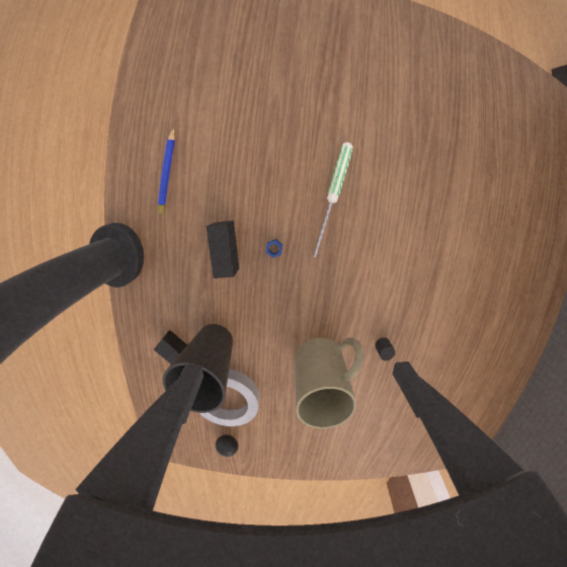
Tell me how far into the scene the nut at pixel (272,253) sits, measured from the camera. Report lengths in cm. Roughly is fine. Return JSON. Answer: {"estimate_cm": 34}
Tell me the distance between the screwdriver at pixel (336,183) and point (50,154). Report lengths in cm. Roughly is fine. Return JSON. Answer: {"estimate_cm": 170}
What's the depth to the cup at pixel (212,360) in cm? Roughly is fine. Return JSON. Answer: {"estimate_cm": 29}
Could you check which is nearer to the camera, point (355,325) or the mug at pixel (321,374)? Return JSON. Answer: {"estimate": "mug at pixel (321,374)"}
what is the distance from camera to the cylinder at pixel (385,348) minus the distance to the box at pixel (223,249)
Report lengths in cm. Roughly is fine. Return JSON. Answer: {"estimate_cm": 5}
